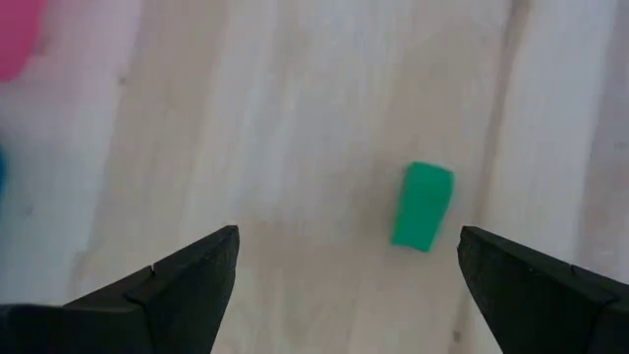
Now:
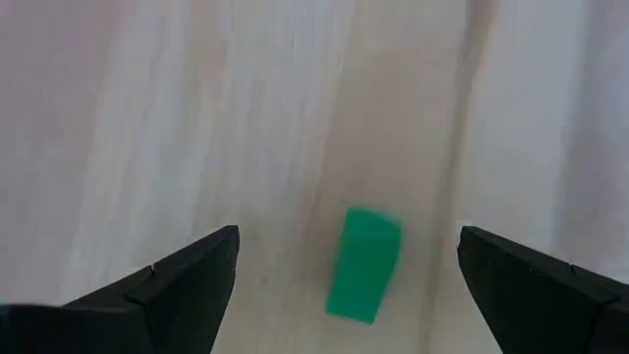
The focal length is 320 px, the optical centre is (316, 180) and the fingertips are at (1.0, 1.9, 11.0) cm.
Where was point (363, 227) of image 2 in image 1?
[420, 177]
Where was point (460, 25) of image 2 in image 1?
[500, 19]
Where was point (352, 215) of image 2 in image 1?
[410, 168]
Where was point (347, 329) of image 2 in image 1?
[408, 256]
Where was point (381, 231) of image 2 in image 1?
[435, 180]
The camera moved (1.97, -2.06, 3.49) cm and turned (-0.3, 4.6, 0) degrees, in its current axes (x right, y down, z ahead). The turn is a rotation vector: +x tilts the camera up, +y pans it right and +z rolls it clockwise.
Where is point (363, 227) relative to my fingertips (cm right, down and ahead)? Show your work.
Match in image 1: (420, 177)
Lens distortion: small
With the camera's turn undone = (420, 177) rotated by (0.3, -4.6, 0) degrees = (392, 175)
Parallax in y = 175 - 227 = -52 px
Pixels from centre = 175 - 180 = -5 px
Depth = (focal length * move down - pixels from centre * move ahead) / parallax = (320 * (-2.06) - (-5) * 3.49) / (-52) = (-659.2 - (-17.45)) / (-52) = -641.75 / (-52) = 12.3 cm
Right of the camera = (x - centre x) * depth / focal length = (363 - 316) * 12.3 / 320 = 1.8 cm
Down from the camera = (y - centre y) * depth / focal length = (227 - 180) * 12.3 / 320 = 1.8 cm
Offset = (right, down, depth) - fingertips = (1.8, 1.8, 12.3) - (1.0, 1.9, 11.0) = (0.8, -0.1, 1.3) cm
If I closed now, would that point be between the fingertips? maybe
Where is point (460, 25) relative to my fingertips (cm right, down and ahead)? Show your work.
Match in image 1: (500, 19)
Lens distortion: small
With the camera's turn undone = (500, 19) rotated by (0.3, -4.6, 0) degrees = (468, 24)
Parallax in x = 468 - 460 = 8 px, too small to triangulate
Depth by eye: about 13.0 cm
Right of the camera = (x - centre x) * depth / focal length = (460 - 316) * 13.0 / 320 = 5.8 cm
Down from the camera = (y - centre y) * depth / focal length = (25 - 180) * 13.0 / 320 = -6.3 cm
Offset = (right, down, depth) - fingertips = (5.8, -6.3, 13.0) - (1.0, 1.9, 11.0) = (4.8, -8.2, 2.0) cm
If I closed now, would that point be between the fingertips? no
